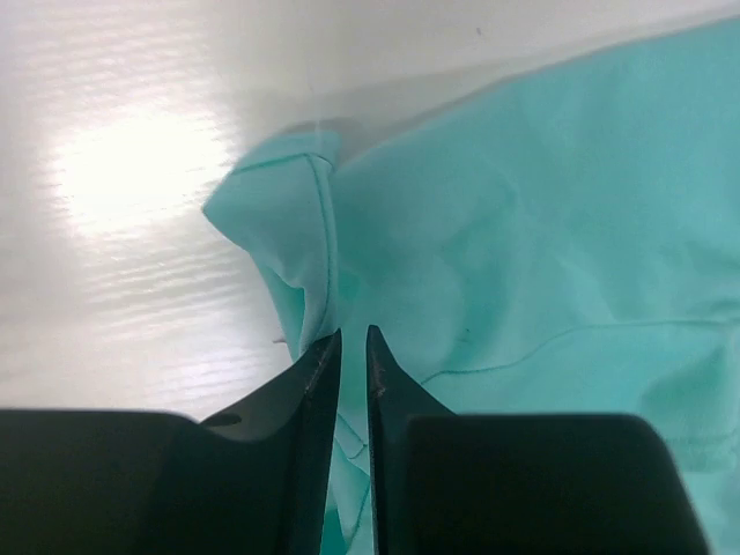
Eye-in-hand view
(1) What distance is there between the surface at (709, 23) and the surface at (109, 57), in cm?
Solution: 20.5
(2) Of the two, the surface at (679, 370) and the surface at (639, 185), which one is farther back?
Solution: surface at (679, 370)
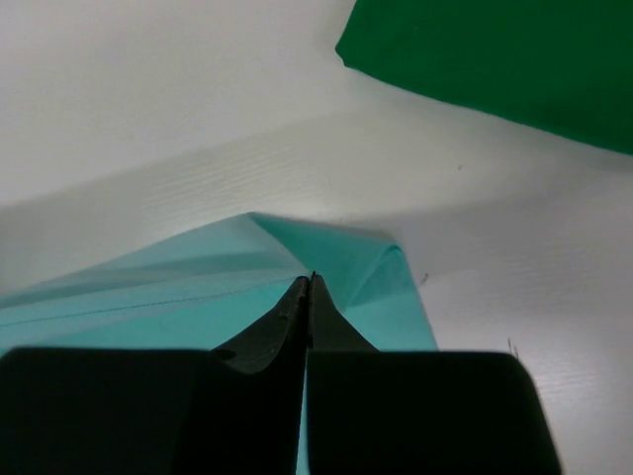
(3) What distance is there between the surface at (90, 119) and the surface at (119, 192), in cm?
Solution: 6.2
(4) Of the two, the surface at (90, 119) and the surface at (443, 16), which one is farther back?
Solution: surface at (90, 119)
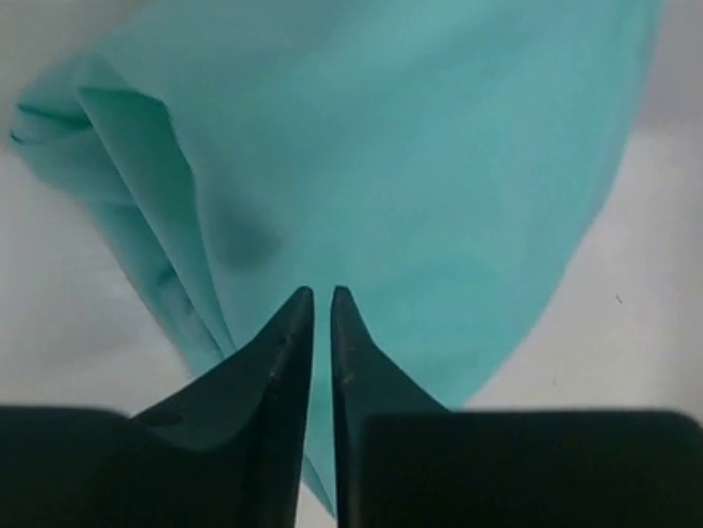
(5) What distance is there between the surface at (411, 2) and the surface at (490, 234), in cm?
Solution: 11.3
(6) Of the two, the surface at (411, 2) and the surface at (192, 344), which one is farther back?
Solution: surface at (192, 344)
